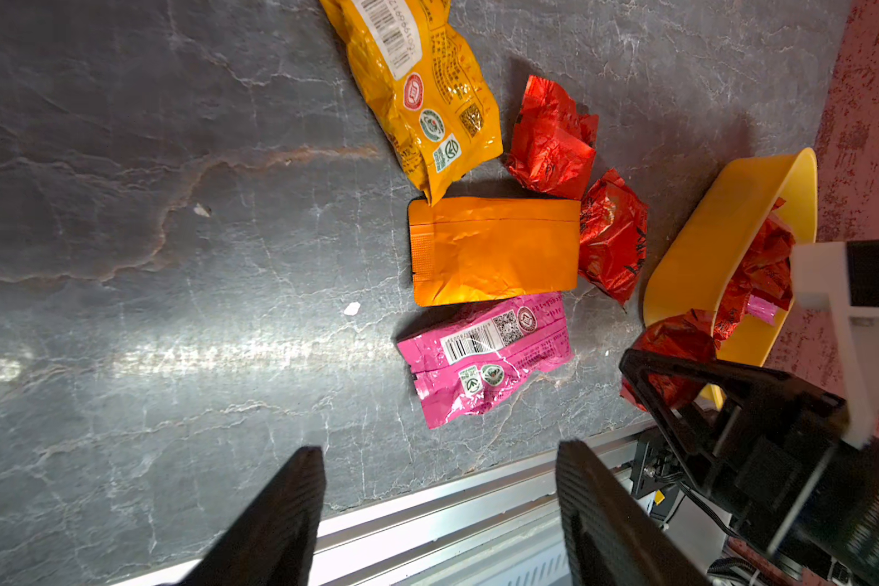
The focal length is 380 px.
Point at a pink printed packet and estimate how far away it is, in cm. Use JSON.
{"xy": [472, 359], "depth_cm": 21.6}
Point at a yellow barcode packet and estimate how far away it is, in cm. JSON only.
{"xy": [417, 73], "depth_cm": 16.6}
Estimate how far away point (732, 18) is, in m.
0.37
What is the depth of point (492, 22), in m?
0.21
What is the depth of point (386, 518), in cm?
23.3
